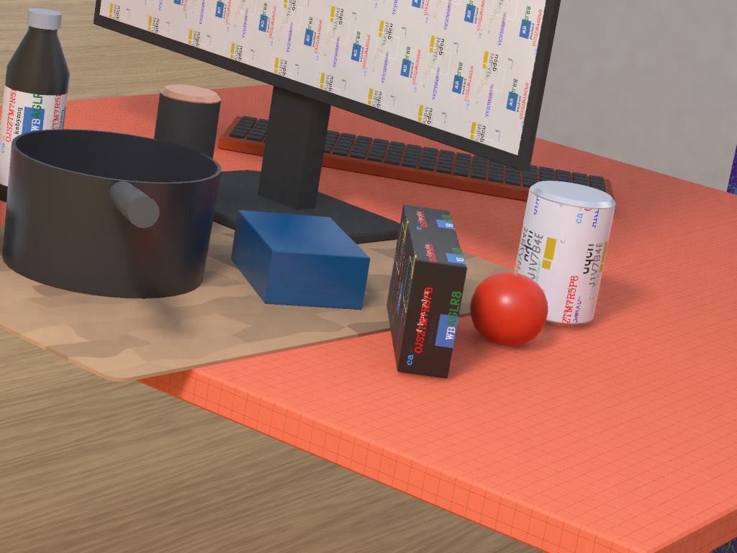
I need the actual distance from the can @ (x=566, y=247) to the box @ (x=425, y=291), not the on-screen one. Answer in metres. Leave out the unit.
Answer: 0.22
Which is the far one, the monitor @ (x=364, y=70) or the box @ (x=425, y=291)?
Answer: monitor
which of the point at (x=463, y=155) and the pot @ (x=86, y=220) does the camera see from farther away
Answer: point at (x=463, y=155)
Checking: how far is the point at (x=588, y=371) from my camera right now in metres? Leave out the unit.
Answer: 1.55
Report the depth value at the can @ (x=566, y=247). Answer in metres. Leave out the unit.
Answer: 1.63
What's the camera's distance to the point at (x=240, y=159) in metres? Leave out the unit.
Answer: 2.08
